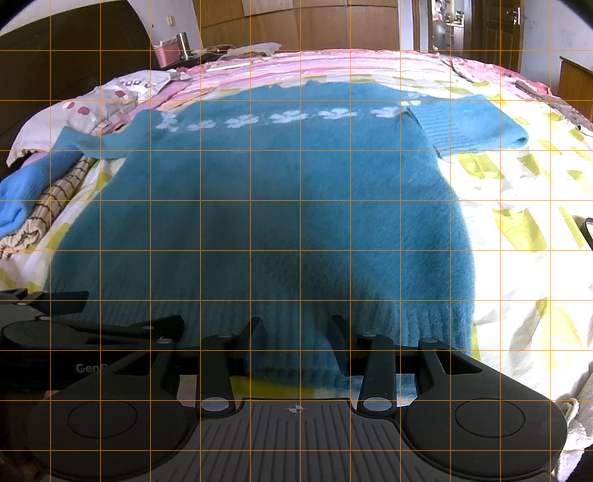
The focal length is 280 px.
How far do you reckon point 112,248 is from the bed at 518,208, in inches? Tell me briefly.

I'd say 15.8 in.

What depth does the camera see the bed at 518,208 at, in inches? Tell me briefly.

Approximately 8.2 in.

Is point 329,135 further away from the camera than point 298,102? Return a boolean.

false

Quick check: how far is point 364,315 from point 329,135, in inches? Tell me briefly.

Straight line: 9.1 in.

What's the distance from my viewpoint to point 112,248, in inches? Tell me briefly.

Approximately 8.7 in.

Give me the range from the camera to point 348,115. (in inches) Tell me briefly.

It's roughly 13.2 in from the lens.

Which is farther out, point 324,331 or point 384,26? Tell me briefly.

That would be point 384,26.

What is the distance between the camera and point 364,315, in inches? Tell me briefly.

Roughly 5.6 in from the viewpoint.

